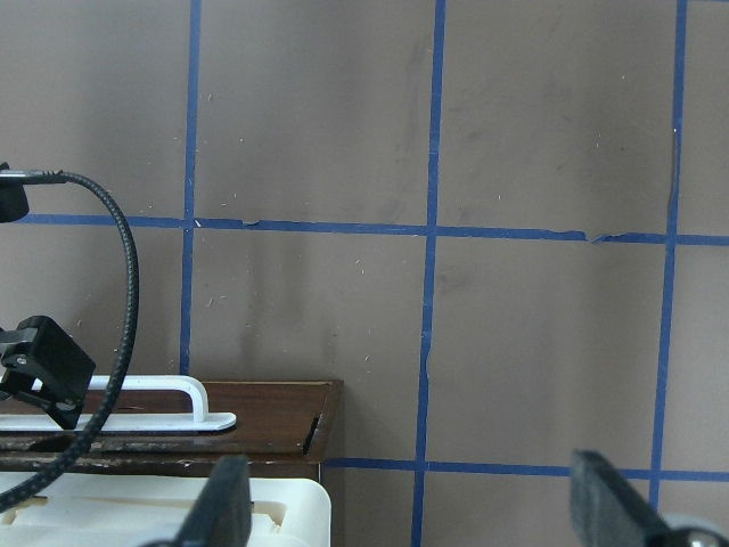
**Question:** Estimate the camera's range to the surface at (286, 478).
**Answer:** approx. 326 mm

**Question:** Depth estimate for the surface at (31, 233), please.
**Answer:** approx. 535 mm

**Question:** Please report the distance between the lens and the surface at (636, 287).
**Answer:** approx. 529 mm

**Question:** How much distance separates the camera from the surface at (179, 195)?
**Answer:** approx. 531 mm

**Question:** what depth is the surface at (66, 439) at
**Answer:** approx. 370 mm

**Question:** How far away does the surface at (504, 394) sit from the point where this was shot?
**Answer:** approx. 536 mm

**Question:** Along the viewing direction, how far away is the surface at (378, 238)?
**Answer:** approx. 531 mm

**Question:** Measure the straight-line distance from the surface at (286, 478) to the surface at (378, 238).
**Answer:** approx. 268 mm

